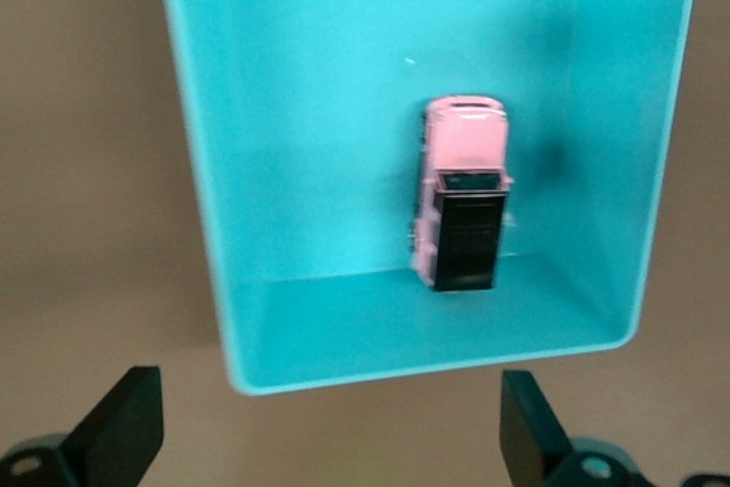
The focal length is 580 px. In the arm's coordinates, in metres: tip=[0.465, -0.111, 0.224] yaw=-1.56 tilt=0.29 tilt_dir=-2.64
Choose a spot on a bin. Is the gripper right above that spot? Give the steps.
Bin: pixel (312, 141)
Going straight down, the gripper lands at: (305, 137)
Error right in the image ≈ 0.005 m
Error up in the image ≈ -0.002 m
Image right, in the arm's axes = (cos(yaw), sin(yaw)) = (cos(-1.56), sin(-1.56)) = (0.011, -1.000)
Image up, in the arm's axes = (-sin(yaw), cos(yaw)) = (1.000, 0.011)
Move = error right × image right + error up × image up = 0.005 × (0.011, -1.000) + (-0.002) × (1.000, 0.011) = (-0.002, -0.005) m
New position = tip + move = (0.465, -0.111) + (-0.002, -0.005) = (0.463, -0.116) m
Distance to move = √((-0.002)² + (-0.005)²) = 0.005 m
Lined up (within 0.02 m)? 0.005 < 0.02, so yes
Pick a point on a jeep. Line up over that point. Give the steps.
Jeep: pixel (462, 193)
Going straight down, the gripper lands at: (305, 137)
Error right in the image ≈ 0.094 m
Error up in the image ≈ -0.027 m
Image right, in the arm's axes = (cos(yaw), sin(yaw)) = (cos(-1.56), sin(-1.56)) = (0.011, -1.000)
Image up, in the arm's axes = (-sin(yaw), cos(yaw)) = (1.000, 0.011)
Move = error right × image right + error up × image up = 0.094 × (0.011, -1.000) + (-0.027) × (1.000, 0.011) = (-0.026, -0.094) m
New position = tip + move = (0.465, -0.111) + (-0.026, -0.094) = (0.439, -0.205) m
Distance to move = √((-0.026)² + (-0.094)²) = 0.098 m
Lined up before the move (within 0.02 m)? 0.098 ≥ 0.02, so no
